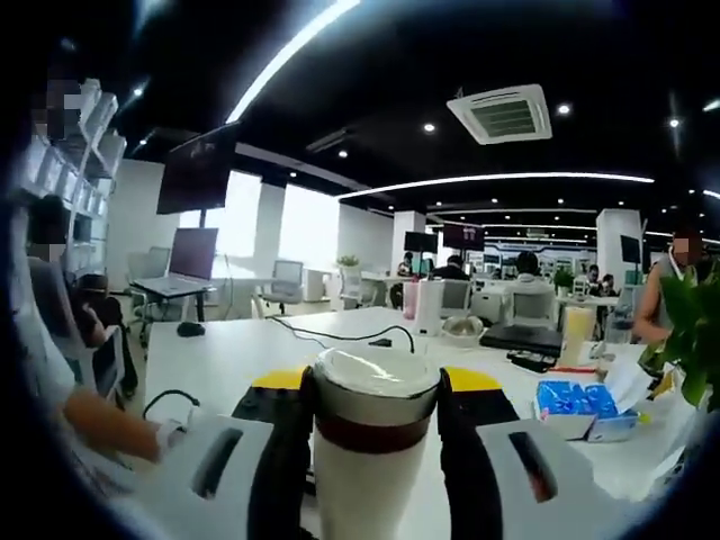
Depth of the point at [406, 429] from the viewer in cm? Just the number.
=> 8.1
how much behind the point at [537, 343] is the point at [312, 145]
Give it in cm. Just the number.
=> 309.0
Can you tell how far the point at [189, 354] is from the camera in cm? Just the number.
=> 42.1
Which is nearer in depth, the point at [177, 275] or the point at [488, 417]?
=> point at [488, 417]
